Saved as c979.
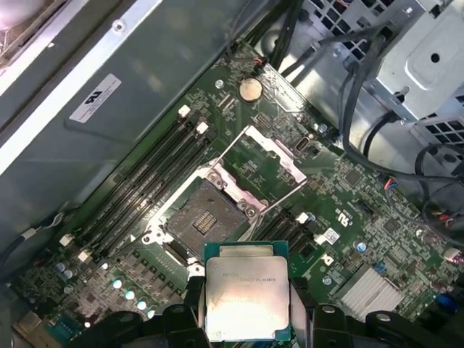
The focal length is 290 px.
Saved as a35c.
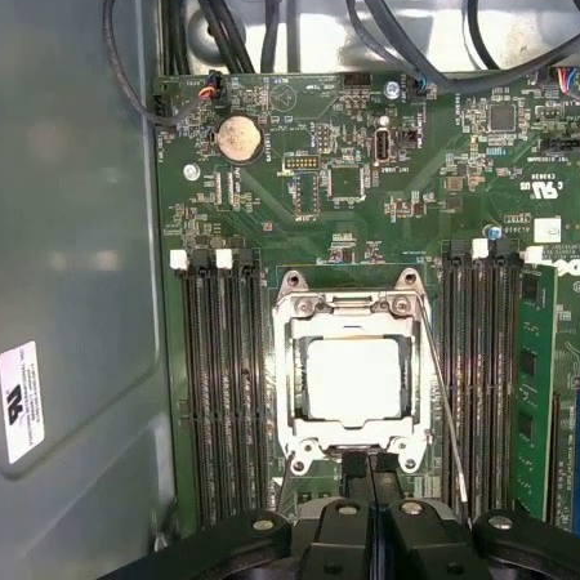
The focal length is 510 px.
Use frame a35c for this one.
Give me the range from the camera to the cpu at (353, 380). 24.3 centimeters
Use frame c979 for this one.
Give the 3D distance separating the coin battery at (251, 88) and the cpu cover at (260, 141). 4.6 centimeters
